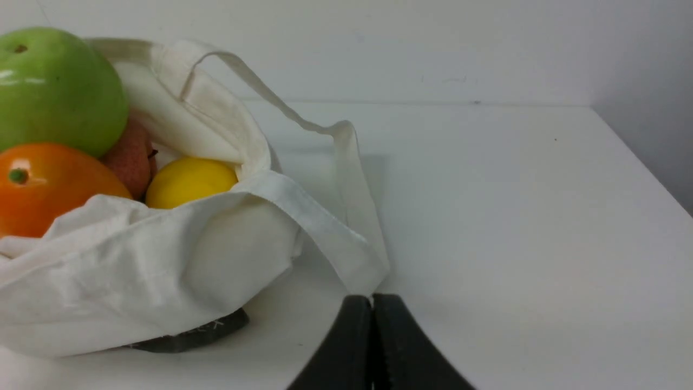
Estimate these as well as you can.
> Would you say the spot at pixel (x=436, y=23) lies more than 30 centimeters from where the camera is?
yep
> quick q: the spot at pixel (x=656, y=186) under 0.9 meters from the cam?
yep
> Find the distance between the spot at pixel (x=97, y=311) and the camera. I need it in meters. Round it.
Depth: 0.22 meters.
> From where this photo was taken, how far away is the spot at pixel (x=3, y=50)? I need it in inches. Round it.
I'd estimate 10 inches.
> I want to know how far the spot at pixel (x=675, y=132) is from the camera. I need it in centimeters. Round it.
The camera is 54 centimeters from the spot at pixel (x=675, y=132).
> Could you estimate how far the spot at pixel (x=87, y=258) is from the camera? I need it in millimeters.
Looks like 203 millimeters.
